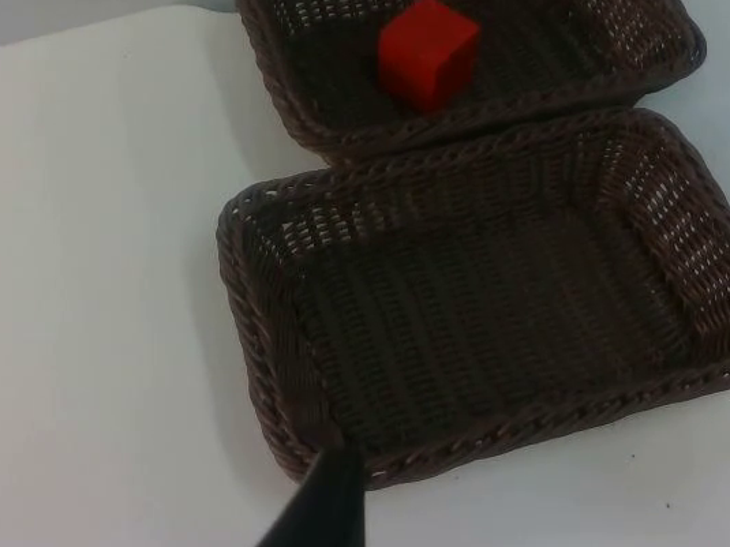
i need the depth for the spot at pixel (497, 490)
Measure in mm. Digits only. 461
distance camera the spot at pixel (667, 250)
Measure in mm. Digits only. 521
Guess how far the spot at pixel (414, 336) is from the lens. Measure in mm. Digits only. 497
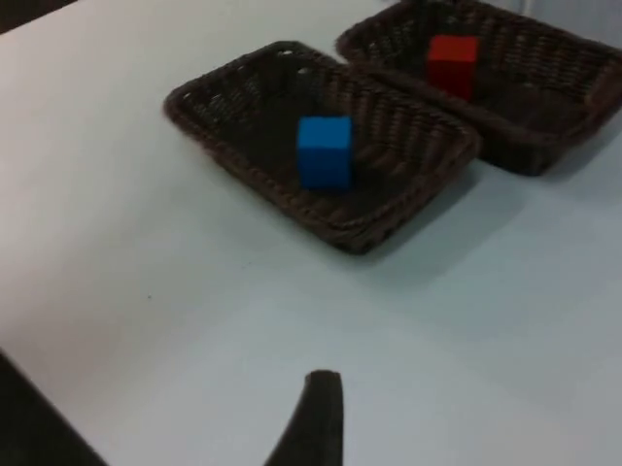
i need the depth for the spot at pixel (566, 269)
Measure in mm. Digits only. 514
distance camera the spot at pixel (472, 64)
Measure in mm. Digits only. 623
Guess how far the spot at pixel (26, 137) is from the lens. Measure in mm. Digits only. 696
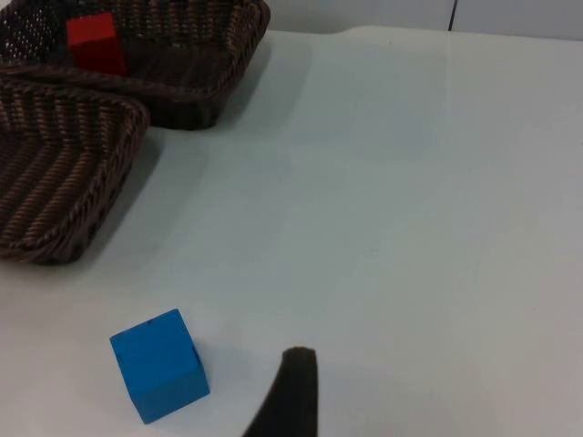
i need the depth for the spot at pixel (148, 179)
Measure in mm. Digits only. 549
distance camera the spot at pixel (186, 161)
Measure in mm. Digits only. 565
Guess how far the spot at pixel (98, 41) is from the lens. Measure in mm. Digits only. 584
